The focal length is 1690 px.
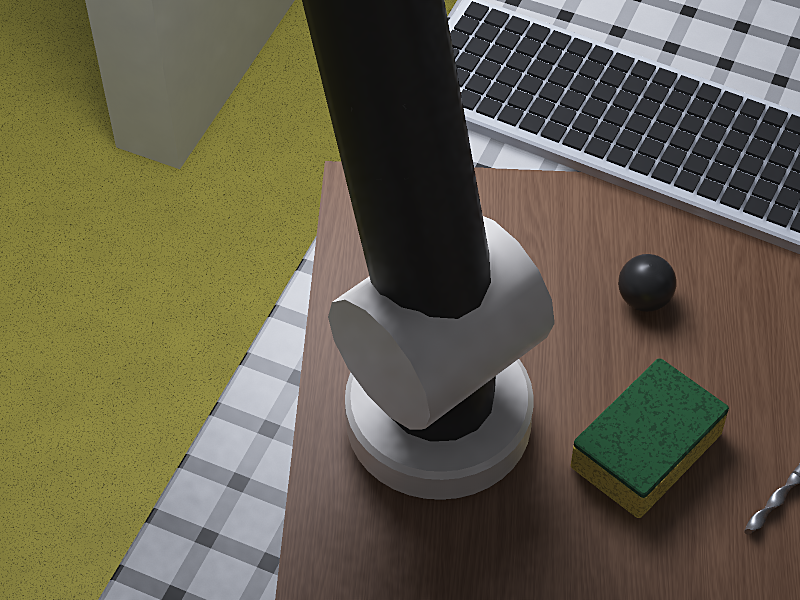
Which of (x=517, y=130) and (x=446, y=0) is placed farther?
(x=446, y=0)

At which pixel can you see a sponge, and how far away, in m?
[648, 437], 1.161 m

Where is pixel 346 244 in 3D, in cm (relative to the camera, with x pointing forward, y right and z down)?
(130.5, -4.1, -4.3)

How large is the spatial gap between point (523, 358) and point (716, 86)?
309mm

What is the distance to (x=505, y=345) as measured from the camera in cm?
108.4

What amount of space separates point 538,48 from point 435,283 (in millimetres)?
430

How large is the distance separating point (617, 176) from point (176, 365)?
1.055 metres

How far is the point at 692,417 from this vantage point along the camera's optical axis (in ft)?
3.838

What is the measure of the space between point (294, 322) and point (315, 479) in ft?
0.447

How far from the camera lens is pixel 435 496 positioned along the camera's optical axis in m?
1.165

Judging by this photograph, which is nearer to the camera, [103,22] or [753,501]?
[753,501]

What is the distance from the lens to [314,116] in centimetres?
252.0

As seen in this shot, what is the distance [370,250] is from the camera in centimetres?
103.8

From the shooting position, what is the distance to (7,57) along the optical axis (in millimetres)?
2594

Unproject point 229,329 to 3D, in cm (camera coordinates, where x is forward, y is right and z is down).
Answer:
(229.1, -23.0, 4.0)

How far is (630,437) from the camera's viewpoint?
116.1 cm

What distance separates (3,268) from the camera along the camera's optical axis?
7.724 feet

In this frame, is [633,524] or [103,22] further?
[103,22]
